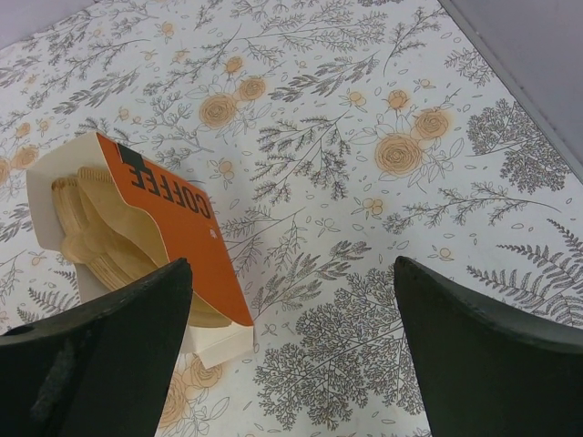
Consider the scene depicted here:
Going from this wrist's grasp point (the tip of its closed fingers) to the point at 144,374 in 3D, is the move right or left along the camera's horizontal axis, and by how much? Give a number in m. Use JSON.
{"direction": "left", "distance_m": 0.042}

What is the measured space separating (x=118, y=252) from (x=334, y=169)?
0.605ft

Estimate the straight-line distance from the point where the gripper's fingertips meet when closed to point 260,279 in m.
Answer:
0.154

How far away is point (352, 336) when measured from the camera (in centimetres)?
27.2

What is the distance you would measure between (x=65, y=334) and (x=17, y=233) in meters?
0.370

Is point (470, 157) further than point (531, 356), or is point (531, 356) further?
point (470, 157)

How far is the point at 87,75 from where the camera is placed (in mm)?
408

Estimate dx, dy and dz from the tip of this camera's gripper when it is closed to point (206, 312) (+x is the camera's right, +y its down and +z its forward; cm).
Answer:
(-6.5, 4.9, 11.9)

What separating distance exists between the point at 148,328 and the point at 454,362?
8.7cm

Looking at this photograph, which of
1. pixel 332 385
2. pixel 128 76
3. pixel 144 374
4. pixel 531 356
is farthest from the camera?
pixel 128 76

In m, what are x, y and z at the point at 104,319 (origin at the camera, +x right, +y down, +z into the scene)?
(-0.045, 0.023, 0.084)

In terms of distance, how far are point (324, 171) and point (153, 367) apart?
9.34 inches

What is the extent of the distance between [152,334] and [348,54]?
0.329 metres

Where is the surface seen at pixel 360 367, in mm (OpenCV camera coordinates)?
(48, 108, 265)

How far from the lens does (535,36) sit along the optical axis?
0.294 metres

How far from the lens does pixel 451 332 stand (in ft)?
0.314

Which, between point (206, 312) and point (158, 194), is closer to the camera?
point (158, 194)

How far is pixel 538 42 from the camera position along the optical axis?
292mm

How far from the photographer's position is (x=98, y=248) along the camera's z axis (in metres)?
0.227

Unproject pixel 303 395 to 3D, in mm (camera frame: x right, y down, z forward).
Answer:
(6, 130, 266)

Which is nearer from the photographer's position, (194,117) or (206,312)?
(206,312)

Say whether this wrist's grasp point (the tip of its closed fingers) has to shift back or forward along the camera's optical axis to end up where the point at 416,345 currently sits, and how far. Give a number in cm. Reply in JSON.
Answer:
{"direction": "back", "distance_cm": 2.6}

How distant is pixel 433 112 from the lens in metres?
0.316

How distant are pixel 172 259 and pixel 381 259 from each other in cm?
15.9

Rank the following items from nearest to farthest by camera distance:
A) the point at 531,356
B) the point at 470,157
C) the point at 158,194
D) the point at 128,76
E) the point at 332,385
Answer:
the point at 531,356 < the point at 158,194 < the point at 332,385 < the point at 470,157 < the point at 128,76

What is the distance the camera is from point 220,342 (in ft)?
0.937

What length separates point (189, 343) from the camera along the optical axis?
292mm
